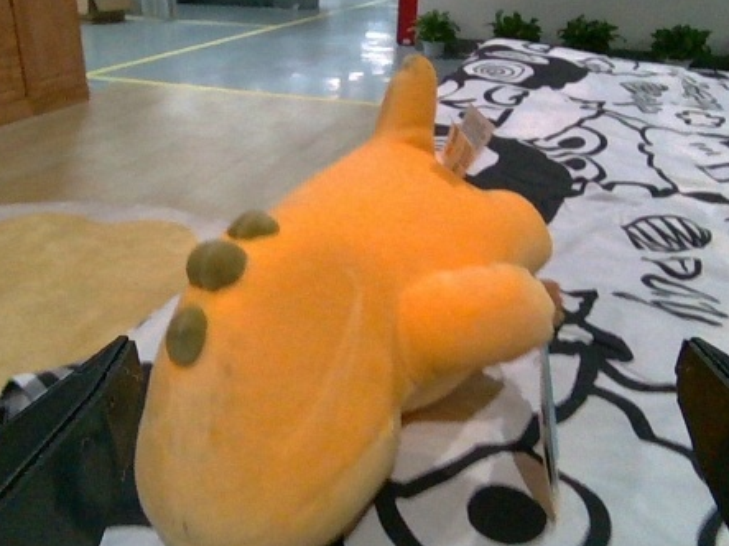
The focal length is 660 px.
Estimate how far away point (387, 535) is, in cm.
26.8
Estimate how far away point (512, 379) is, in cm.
36.1
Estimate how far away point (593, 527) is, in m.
0.272
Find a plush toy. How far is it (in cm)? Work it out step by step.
Location: (343, 306)
Opposite edges: (229, 227), (401, 422)
Span in pixels = √((401 - 229)² + (422 - 227)²) = 260 px
Actual span ≈ 11.0 cm
Depth = focal length × actual span / span in pixels = 660 × 11.0 / 260 = 27.9 cm
